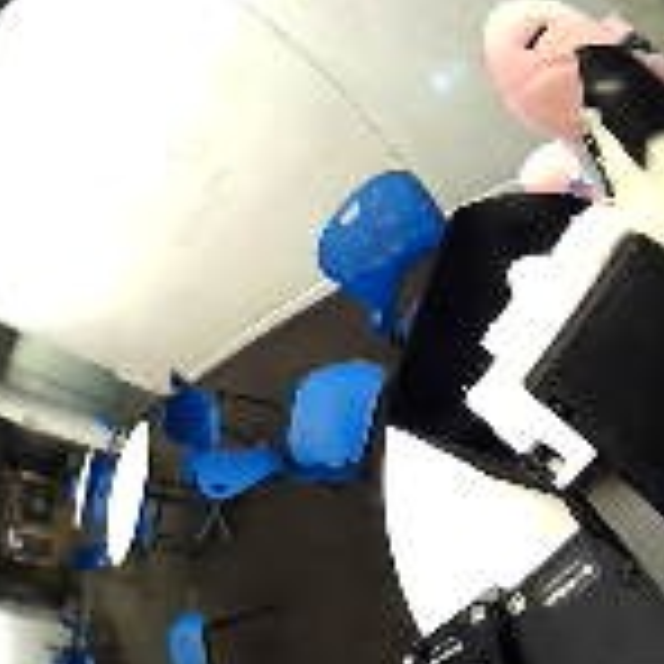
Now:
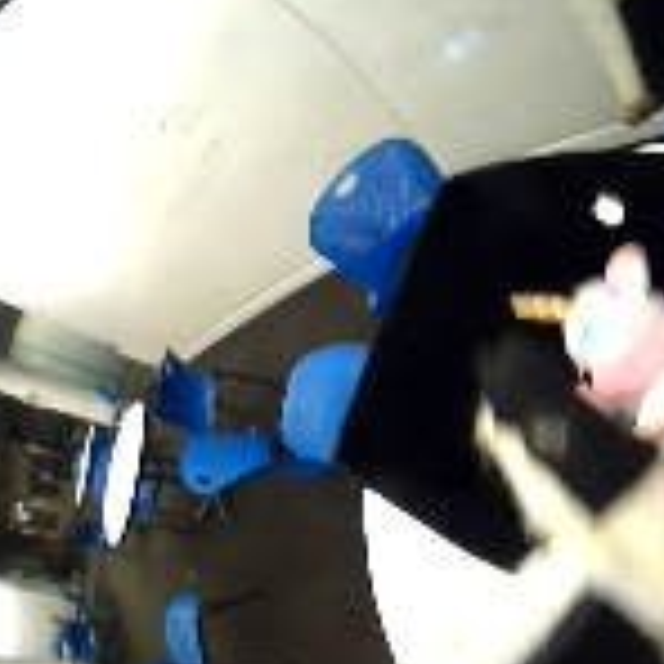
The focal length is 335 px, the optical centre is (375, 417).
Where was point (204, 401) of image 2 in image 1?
[208, 420]
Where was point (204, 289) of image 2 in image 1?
[204, 314]
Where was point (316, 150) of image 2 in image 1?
[315, 185]
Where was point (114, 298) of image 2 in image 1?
[115, 323]
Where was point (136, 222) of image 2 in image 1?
[140, 248]
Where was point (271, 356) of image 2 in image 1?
[271, 379]
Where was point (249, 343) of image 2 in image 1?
[247, 368]
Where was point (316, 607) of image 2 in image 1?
[324, 620]
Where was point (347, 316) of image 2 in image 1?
[345, 337]
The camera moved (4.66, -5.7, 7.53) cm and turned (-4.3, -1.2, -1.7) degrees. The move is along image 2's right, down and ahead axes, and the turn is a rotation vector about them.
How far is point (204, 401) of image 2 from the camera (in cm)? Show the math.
Same point in image 1: (208, 420)
Lens distortion: too large to triangulate
Depth by eye ≈ 176.9 cm
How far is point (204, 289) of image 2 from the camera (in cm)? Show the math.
Same point in image 1: (204, 314)
Lens distortion: too large to triangulate
Depth by eye ≈ 270.5 cm
